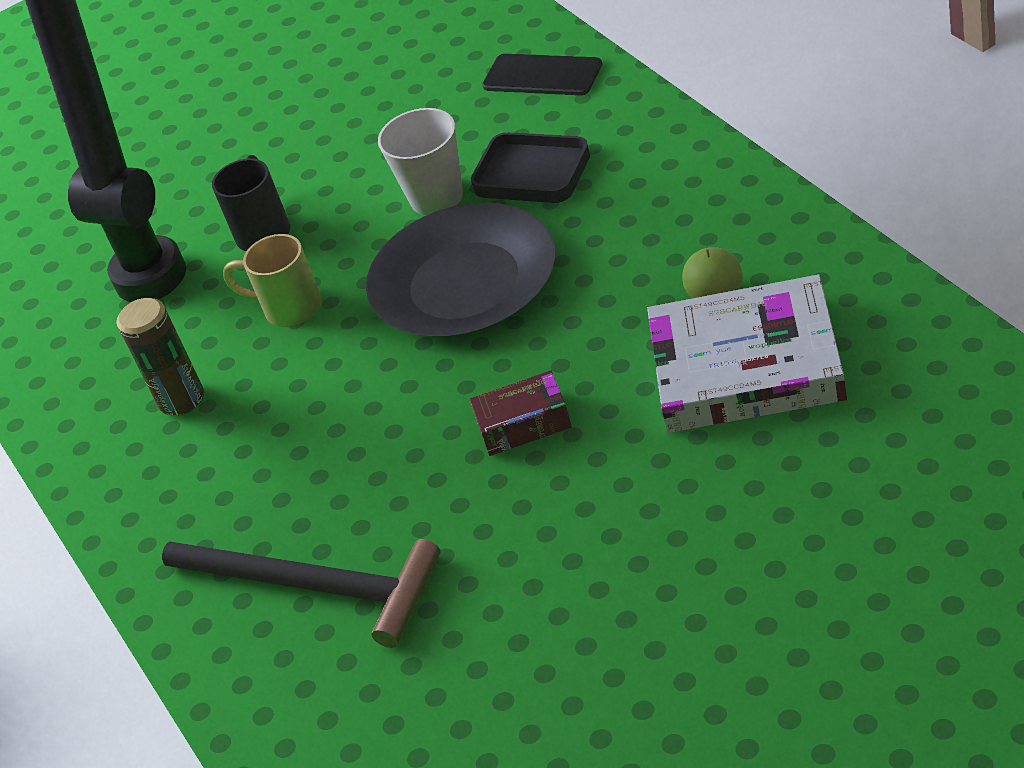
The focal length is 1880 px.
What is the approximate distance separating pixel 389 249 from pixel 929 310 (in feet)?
2.00

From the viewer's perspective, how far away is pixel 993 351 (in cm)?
185.6

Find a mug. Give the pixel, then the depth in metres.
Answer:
[249,201], 2.164 metres

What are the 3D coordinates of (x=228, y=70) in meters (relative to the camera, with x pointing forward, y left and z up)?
(2.499, 0.376, 0.416)

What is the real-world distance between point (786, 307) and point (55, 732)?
4.863 ft

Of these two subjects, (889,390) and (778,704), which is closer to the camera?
(778,704)

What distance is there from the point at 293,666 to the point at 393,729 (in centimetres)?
13.2

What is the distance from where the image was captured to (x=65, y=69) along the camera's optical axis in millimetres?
2013

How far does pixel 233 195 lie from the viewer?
2159 mm

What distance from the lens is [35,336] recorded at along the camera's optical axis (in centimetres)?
219.7

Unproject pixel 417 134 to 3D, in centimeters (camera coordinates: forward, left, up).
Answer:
(219.6, 11.0, 29.1)

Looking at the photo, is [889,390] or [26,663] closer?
[889,390]

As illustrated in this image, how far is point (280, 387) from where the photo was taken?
6.706 feet

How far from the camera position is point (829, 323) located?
6.163 feet

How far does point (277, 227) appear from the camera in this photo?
7.238 feet

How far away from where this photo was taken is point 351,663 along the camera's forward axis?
1758mm

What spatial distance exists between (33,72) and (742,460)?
4.192 ft

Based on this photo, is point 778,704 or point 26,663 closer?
point 778,704
